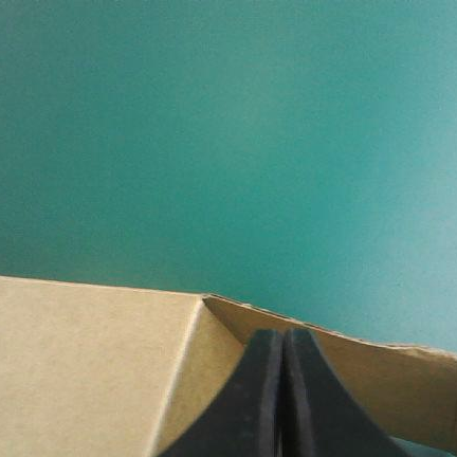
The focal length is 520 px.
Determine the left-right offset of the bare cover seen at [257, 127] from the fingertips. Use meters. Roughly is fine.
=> Close to 0.02 meters left.
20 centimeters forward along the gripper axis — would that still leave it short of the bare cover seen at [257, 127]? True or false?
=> true
